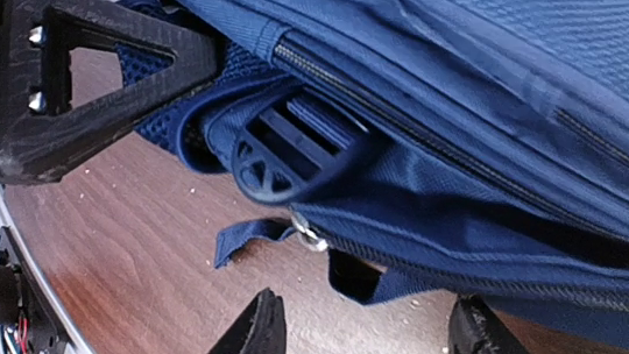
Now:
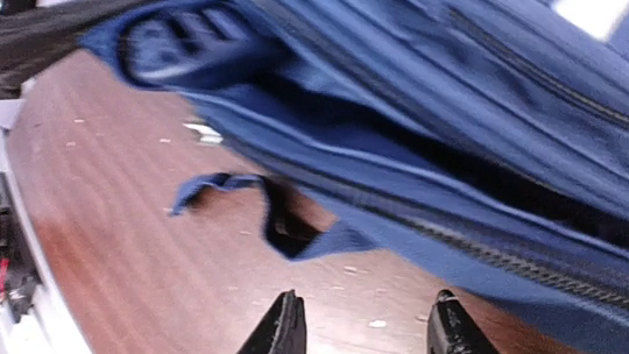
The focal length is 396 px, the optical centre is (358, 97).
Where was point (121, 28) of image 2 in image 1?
[184, 114]
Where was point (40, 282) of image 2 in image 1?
[70, 342]
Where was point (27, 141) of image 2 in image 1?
[29, 193]
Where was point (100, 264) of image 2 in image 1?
[138, 321]
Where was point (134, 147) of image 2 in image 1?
[158, 198]
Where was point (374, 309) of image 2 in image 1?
[443, 336]
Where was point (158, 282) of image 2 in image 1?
[210, 335]
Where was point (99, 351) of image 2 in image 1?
out of view
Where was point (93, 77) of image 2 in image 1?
hidden
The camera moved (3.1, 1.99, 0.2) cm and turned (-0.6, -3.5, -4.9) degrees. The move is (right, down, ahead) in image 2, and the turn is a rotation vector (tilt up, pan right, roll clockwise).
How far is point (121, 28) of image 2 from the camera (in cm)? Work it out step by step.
In image 1: (184, 114)
Lens distortion: too large to triangulate
Depth ≈ 10.7 cm
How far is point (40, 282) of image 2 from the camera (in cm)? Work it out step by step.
In image 1: (70, 342)
Lens distortion: too large to triangulate
Depth ≈ 23.8 cm
